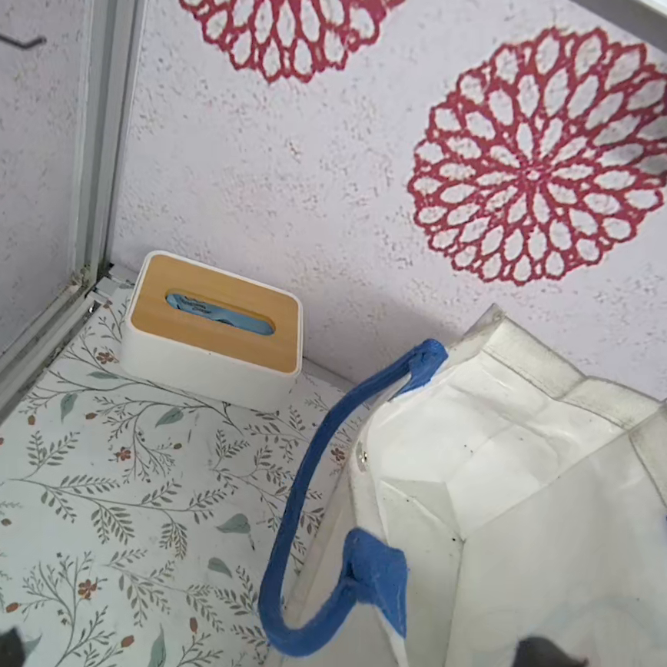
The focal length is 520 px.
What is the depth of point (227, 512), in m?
0.472
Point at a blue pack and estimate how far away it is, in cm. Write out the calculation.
Location: (217, 316)
Opposite edges: (166, 297), (274, 332)
Apparent span = √((274 - 166)² + (332 - 297)²) = 114 px
True span ≈ 11.7 cm
Depth = focal length · true span / apparent span = 520 · 11.7 / 114 = 53.4 cm
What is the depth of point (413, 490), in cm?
50.2
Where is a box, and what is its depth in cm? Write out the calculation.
Location: (209, 371)
Opposite edges: (128, 307), (302, 364)
Apparent span = √((302 - 128)² + (364 - 307)²) = 183 px
True span ≈ 17.8 cm
Depth = focal length · true span / apparent span = 520 · 17.8 / 183 = 50.6 cm
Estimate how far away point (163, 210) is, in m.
0.566
